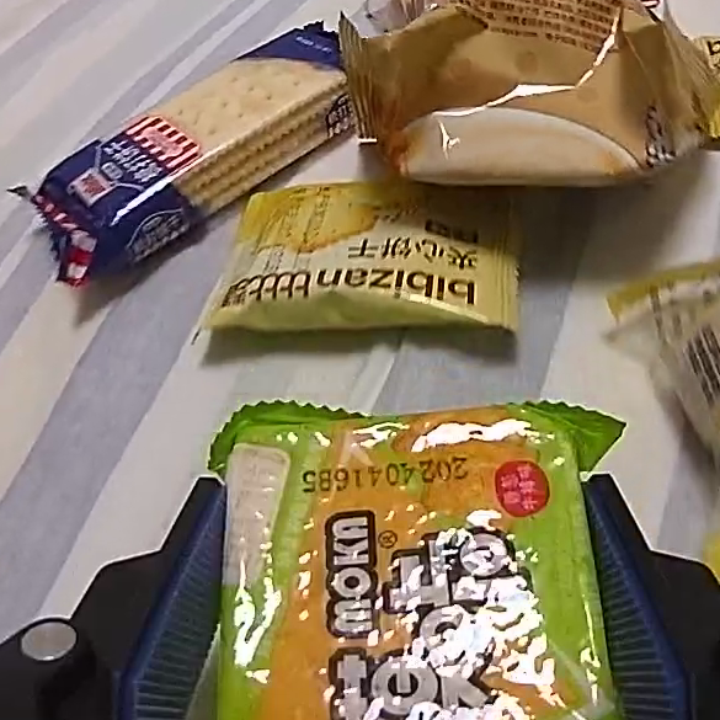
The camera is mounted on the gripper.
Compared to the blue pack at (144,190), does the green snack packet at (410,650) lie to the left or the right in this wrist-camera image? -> Right
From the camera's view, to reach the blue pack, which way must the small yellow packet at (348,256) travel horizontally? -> Left
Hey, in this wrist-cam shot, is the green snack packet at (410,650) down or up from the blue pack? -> Down
